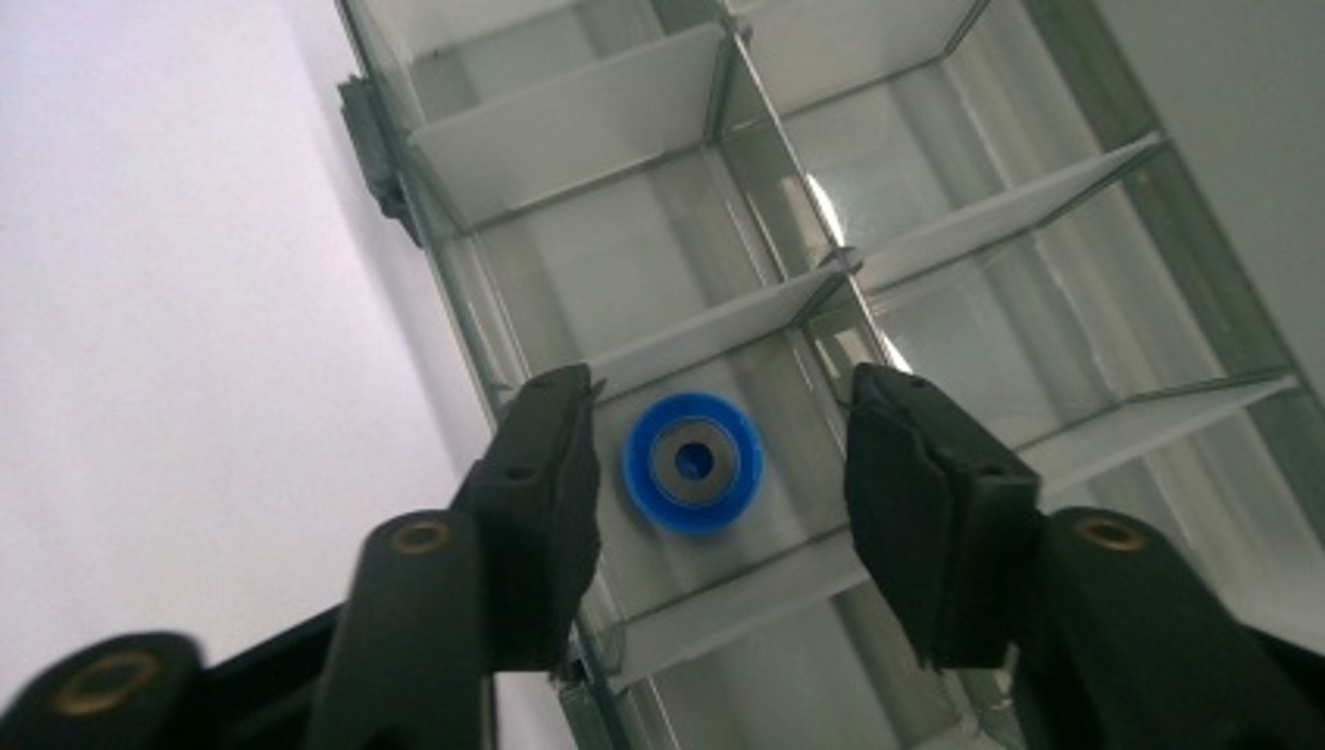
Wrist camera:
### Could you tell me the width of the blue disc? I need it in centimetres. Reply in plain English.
The span of the blue disc from edge to edge is 2.9cm.

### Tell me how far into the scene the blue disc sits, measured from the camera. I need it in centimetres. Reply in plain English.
The blue disc appears at a camera distance of 14.8cm.

